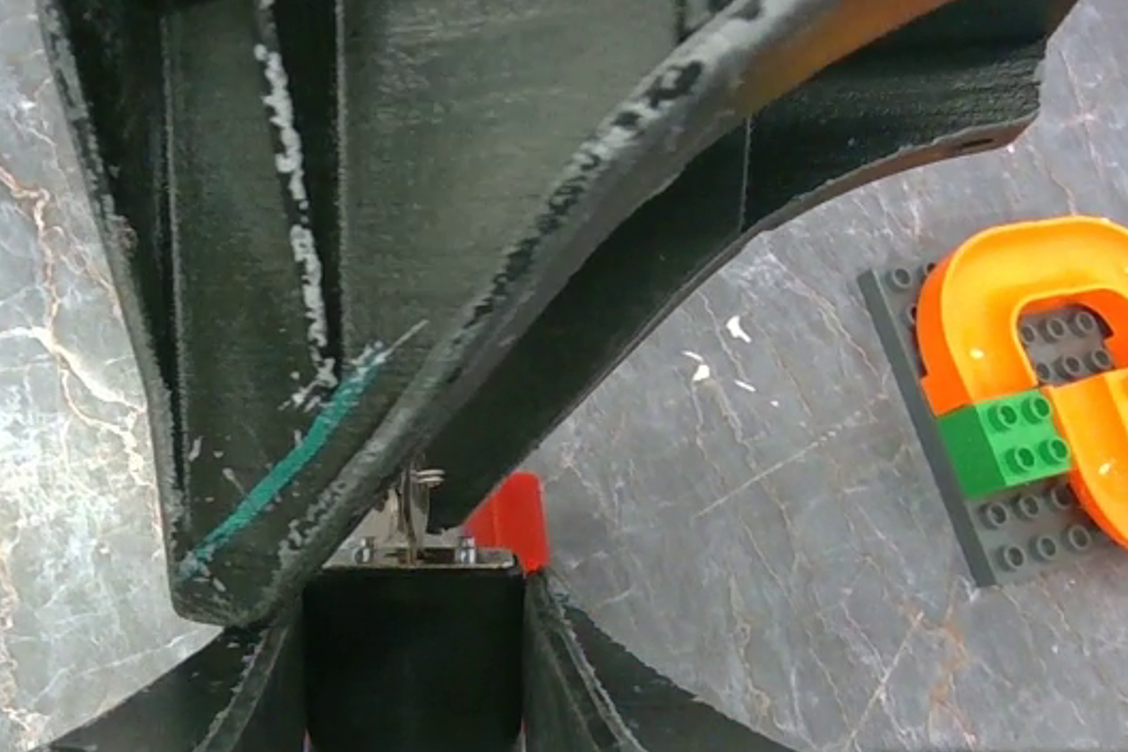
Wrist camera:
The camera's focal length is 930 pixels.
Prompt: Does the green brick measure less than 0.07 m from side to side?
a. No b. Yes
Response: b

